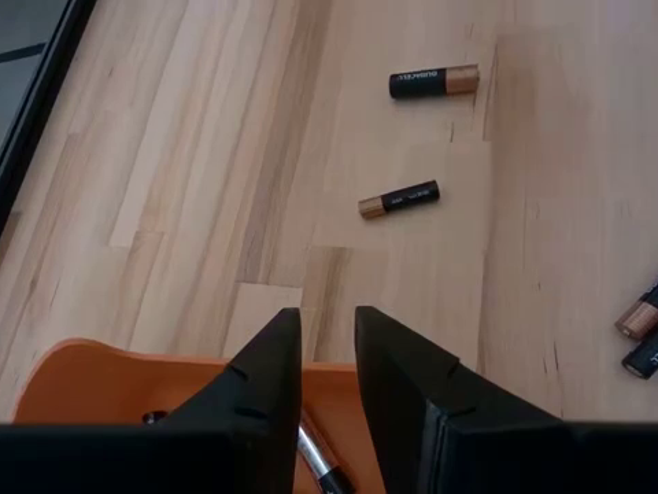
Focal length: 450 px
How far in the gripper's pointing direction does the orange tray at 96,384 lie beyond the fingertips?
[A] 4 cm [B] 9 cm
B

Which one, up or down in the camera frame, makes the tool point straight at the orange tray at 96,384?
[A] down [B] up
A

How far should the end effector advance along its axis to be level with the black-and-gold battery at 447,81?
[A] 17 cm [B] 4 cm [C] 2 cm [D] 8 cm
A

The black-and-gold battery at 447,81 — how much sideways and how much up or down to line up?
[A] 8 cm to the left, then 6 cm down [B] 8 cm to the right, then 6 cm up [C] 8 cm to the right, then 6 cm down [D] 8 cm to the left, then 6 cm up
B

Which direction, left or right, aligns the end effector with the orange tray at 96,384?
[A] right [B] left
B

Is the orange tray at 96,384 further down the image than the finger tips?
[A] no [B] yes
B

